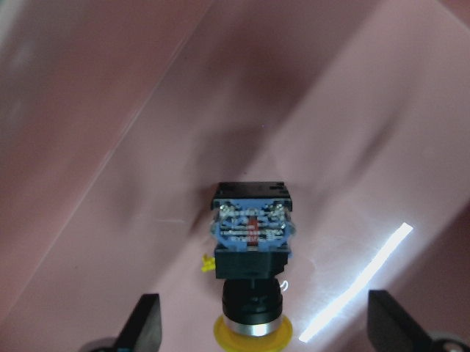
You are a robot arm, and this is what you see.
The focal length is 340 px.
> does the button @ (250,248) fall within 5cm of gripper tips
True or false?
True
